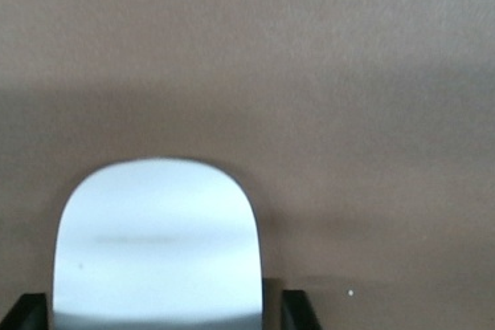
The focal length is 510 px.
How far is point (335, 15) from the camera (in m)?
0.151
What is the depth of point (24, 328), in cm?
13.6
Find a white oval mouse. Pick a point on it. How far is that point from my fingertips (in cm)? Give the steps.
Where the fingertips would meet: pixel (165, 311), depth ≈ 16.4 cm
White oval mouse: pixel (156, 284), depth ≈ 14.2 cm
Ahead = object depth − fingertip depth = 14.2 − 16.4 = -2.2 cm
Right of the fingertips ≈ -0.1 cm
Down from the fingertips ≈ -1.6 cm
Distance = √(ahead² + right² + down²) = √((-2.2)² + (-0.1)² + (-1.6)²) = 2.7 cm
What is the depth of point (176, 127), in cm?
15.3
